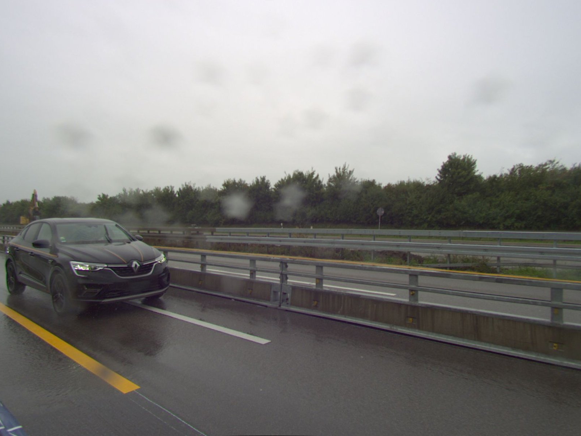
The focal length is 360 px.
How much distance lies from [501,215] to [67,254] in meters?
35.0

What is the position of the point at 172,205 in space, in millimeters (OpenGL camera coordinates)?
(-22024, 2177, -66377)

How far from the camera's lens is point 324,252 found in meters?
15.3

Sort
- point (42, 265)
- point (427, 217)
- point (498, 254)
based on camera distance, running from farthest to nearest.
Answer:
1. point (427, 217)
2. point (498, 254)
3. point (42, 265)

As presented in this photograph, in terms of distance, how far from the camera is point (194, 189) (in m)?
62.4

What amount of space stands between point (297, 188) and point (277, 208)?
17.3ft

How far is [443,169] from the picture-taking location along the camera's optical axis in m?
37.9

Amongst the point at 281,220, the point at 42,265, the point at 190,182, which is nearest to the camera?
the point at 42,265

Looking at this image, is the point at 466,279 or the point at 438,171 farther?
the point at 438,171

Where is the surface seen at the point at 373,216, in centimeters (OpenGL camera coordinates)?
(908, 18, -4044)

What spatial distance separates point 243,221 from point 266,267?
1653 inches

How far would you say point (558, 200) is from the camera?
30.3m

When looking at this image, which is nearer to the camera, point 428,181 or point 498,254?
point 498,254

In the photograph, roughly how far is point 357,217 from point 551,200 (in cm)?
1787

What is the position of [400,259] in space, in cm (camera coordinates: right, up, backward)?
(389, -144, -1309)

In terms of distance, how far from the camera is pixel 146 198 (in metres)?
70.4

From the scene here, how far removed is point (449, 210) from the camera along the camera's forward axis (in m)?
36.1

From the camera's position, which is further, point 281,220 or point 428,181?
point 281,220

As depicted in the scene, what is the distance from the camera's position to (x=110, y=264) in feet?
20.5

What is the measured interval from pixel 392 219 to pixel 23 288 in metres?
36.2

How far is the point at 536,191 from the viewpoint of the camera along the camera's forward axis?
31.8 m

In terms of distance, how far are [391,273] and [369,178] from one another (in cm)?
3492

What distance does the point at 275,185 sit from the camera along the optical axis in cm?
5032
